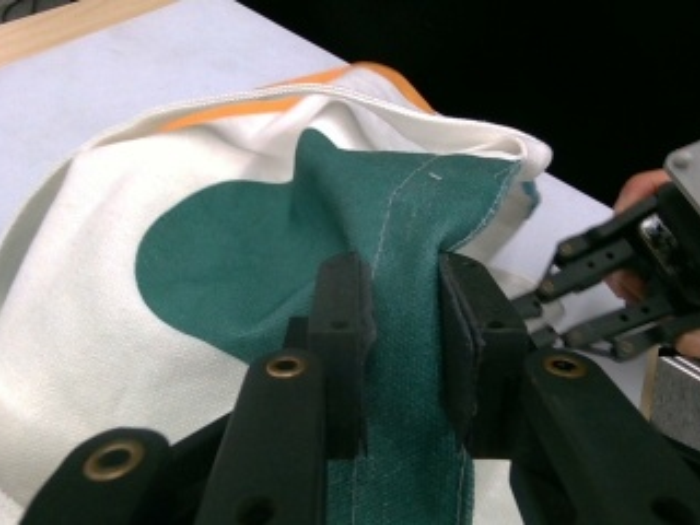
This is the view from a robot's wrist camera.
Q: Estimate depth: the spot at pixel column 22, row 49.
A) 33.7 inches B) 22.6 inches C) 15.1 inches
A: C
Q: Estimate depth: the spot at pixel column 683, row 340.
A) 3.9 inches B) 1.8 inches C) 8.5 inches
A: C
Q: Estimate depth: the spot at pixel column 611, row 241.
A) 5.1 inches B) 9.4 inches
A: B
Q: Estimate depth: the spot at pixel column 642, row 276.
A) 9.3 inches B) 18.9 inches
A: A
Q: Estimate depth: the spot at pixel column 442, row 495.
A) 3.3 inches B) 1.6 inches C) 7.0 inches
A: A
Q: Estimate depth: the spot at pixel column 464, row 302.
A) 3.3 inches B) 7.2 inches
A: A
